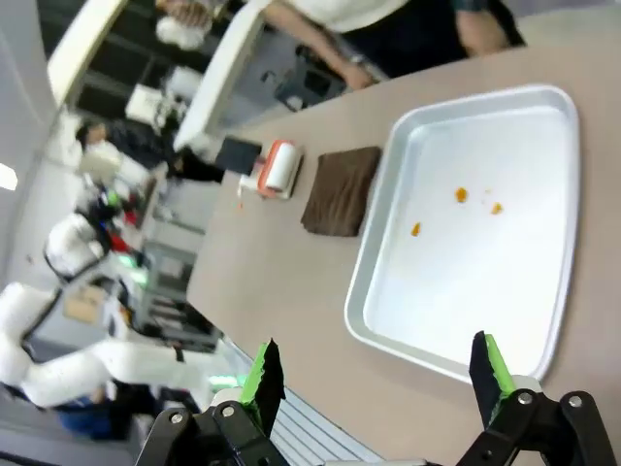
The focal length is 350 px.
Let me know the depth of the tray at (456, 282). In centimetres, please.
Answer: About 40.1 centimetres.
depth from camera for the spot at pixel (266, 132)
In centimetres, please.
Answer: About 97.8 centimetres.
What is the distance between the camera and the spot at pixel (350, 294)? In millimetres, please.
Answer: About 496 millimetres.
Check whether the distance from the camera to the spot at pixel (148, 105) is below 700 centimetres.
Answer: Yes.
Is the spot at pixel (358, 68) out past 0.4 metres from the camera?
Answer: Yes.
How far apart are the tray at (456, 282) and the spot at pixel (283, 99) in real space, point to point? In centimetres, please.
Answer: About 215.5 centimetres.
